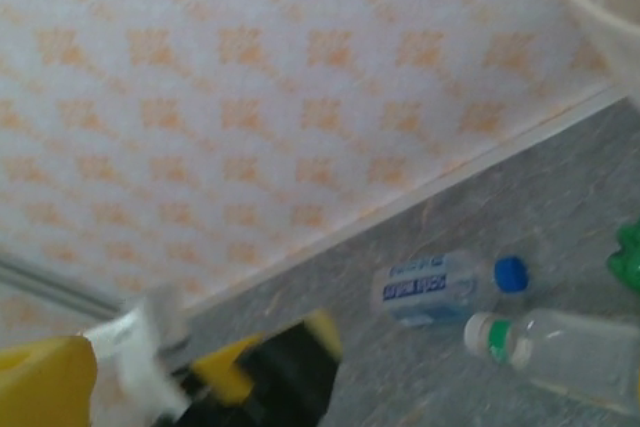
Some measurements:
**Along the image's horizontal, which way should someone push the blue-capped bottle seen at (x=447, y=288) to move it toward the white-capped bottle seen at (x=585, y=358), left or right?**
Right

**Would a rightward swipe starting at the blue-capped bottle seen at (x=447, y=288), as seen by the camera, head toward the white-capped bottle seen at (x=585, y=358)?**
Yes

